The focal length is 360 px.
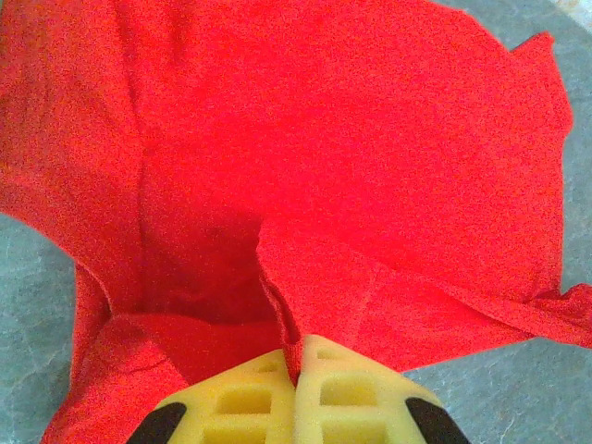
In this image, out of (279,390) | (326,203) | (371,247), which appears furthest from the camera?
(371,247)

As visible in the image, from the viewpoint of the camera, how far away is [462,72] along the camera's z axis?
1.248 ft

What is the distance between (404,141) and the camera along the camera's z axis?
0.341m

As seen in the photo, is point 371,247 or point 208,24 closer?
point 208,24

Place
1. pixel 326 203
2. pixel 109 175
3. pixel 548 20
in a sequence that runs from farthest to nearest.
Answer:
pixel 548 20 → pixel 326 203 → pixel 109 175

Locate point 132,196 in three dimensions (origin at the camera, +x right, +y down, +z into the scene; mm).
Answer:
(-97, -16, 223)

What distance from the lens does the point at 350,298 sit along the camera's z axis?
0.308 meters

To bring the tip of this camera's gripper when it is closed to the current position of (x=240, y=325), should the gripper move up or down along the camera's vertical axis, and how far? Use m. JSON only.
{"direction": "down", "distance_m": 0.035}

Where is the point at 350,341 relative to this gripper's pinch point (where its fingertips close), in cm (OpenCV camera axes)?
(4.8, 6.5, 21.0)

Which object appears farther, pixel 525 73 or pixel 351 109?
pixel 525 73

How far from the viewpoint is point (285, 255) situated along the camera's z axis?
0.934 ft

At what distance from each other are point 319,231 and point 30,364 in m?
0.211

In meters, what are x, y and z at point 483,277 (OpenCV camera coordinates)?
(0.213, 0.060, 0.401)

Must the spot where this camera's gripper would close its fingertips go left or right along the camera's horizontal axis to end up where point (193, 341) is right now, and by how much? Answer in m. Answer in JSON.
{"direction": "left", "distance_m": 0.054}

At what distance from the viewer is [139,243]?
0.749 feet

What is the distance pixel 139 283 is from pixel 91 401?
0.224 feet

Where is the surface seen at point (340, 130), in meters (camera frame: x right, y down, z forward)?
(0.041, -0.077, 0.305)

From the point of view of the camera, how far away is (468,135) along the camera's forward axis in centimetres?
38.3

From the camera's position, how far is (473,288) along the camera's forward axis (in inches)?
15.43

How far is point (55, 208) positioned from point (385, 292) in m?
0.259

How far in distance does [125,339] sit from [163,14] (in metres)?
0.200

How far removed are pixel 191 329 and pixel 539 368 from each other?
19.63 inches

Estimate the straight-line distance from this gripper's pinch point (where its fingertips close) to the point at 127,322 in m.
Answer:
0.143

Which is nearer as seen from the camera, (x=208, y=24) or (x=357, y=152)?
(x=208, y=24)

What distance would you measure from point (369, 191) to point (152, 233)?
0.186 metres

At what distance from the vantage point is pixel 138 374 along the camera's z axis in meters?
0.208

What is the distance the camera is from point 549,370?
50.1 cm
